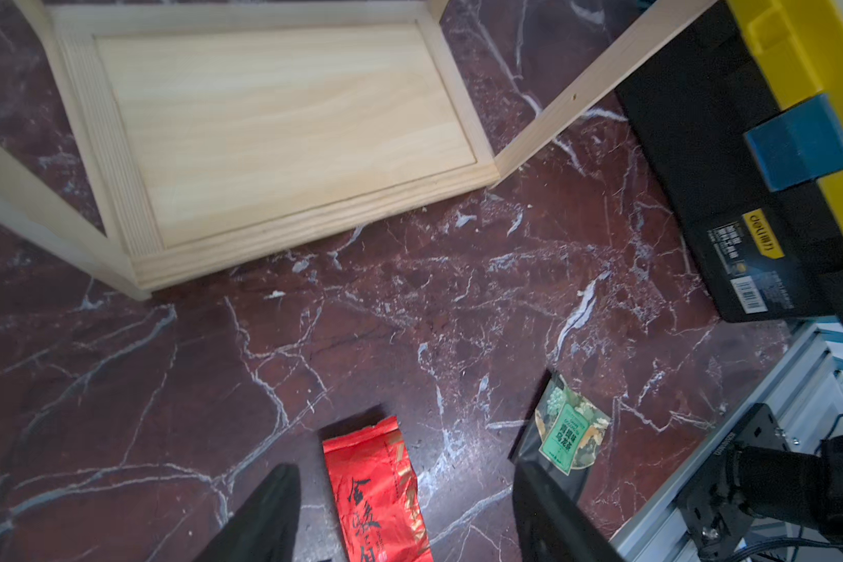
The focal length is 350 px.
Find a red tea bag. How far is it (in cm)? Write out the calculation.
Location: (370, 471)
Endpoints: (339, 517), (417, 499)
Size in pixels = sqrt((417 - 339)^2 + (517 - 499)^2) = 80 px
Actual size: about 5.5 cm
Depth = focal length * actual size / size in pixels = 350 * 5.5 / 80 = 24.1 cm
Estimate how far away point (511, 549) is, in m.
0.28
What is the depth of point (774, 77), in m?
0.33
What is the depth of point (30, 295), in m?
0.20
